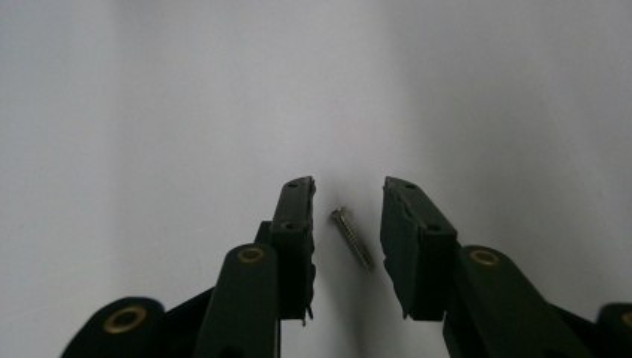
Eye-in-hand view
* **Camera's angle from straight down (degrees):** 17 degrees
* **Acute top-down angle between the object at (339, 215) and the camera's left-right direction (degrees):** 62 degrees
